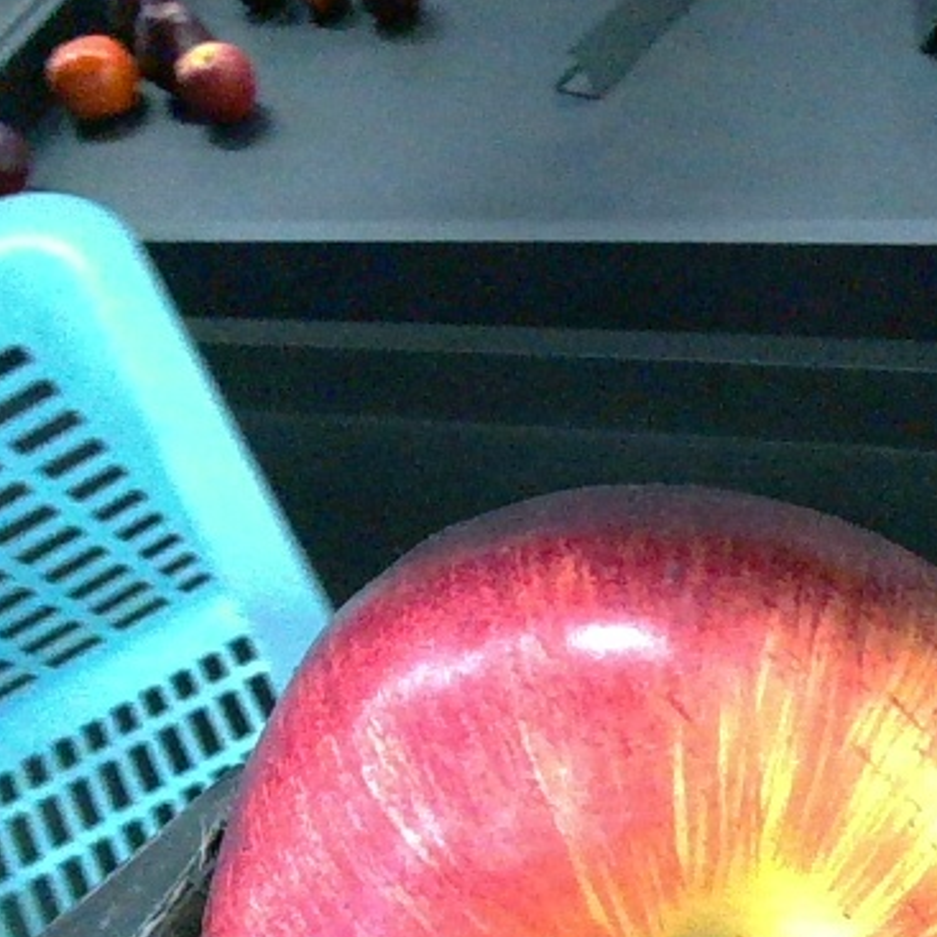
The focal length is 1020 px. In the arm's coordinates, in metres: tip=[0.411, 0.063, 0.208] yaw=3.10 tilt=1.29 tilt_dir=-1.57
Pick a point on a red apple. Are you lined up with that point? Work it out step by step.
Red apple: pixel (680, 848)
Where the gripper would land if it went straight down: (647, 807)
Offset right in the image ≈ 0.004 m
Offset up in the image ≈ -0.023 m
Image right, in the arm's axes = (cos(yaw), sin(yaw)) = (cos(3.10), sin(3.10)) = (-0.999, 0.042)
Image up, in the arm's axes = (-sin(yaw), cos(yaw)) = (-0.042, -0.999)
Move = offset right · image right + offset up · image up = 0.004 · (-0.999, 0.042) + (-0.023) · (-0.042, -0.999) = (-0.003, 0.023) m
New position = tip + move = (0.411, 0.063) + (-0.003, 0.023) = (0.408, 0.086) m
Length of the move = √((-0.003)² + 0.023²) = 0.023 m
Lined up (within 0.02 m)? 0.023 ≥ 0.02, so no
